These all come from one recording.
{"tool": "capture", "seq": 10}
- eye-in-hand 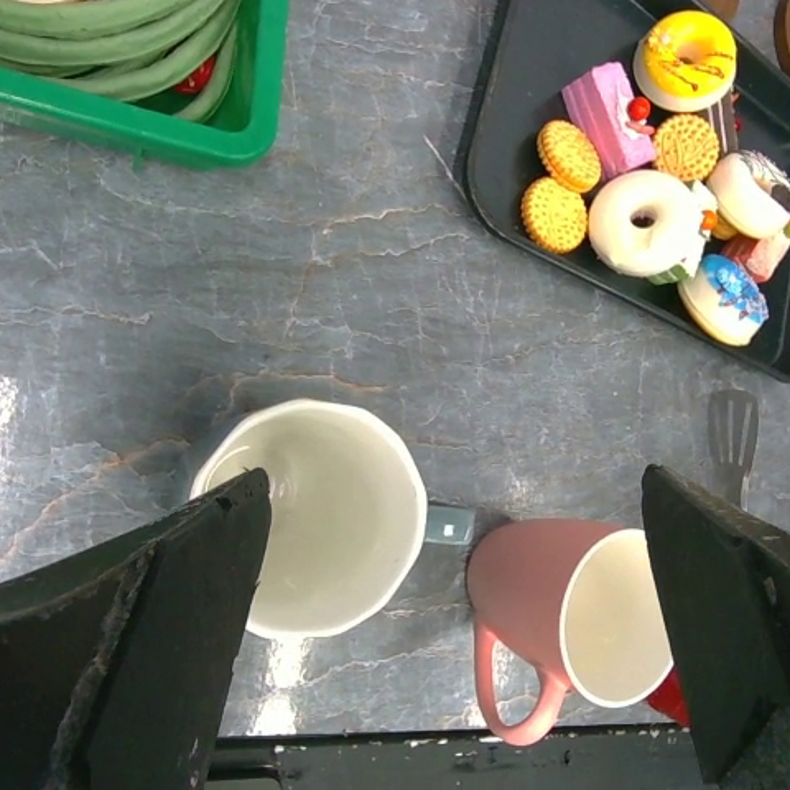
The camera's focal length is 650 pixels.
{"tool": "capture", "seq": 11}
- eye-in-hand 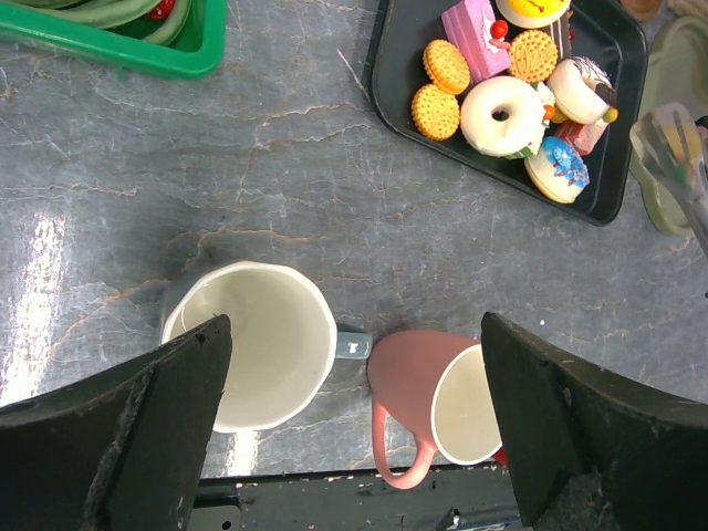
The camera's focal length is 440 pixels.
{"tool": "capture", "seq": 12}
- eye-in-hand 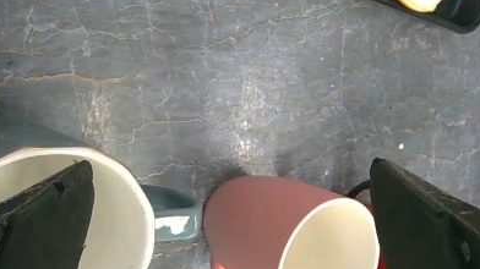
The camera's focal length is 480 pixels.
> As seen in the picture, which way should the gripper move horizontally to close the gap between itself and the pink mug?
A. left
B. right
B
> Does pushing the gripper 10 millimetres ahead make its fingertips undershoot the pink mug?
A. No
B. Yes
B
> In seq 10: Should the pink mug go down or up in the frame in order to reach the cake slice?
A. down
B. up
B
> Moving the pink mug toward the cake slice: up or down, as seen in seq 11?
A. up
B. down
A
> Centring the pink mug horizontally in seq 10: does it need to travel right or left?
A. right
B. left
B
